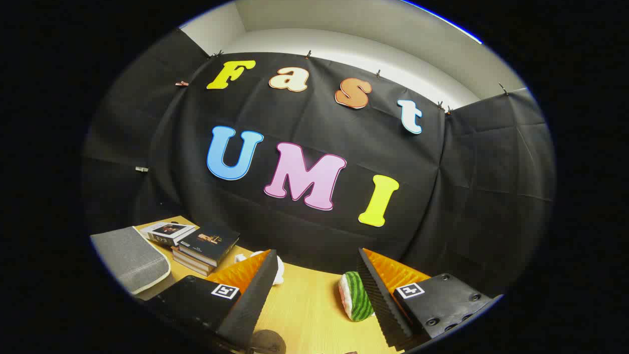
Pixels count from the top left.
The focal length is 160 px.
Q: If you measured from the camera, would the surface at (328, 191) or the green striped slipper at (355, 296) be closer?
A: The closer one is the green striped slipper at (355, 296).
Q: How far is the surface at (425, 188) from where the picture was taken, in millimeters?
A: About 853 mm from the camera.
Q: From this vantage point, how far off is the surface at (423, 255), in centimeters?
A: About 73.8 cm.
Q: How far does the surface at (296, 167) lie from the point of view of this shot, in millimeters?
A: About 814 mm from the camera.
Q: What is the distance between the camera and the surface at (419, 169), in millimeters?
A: I'd estimate 852 mm.
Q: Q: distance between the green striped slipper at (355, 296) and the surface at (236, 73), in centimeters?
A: It comes to 145.6 cm.
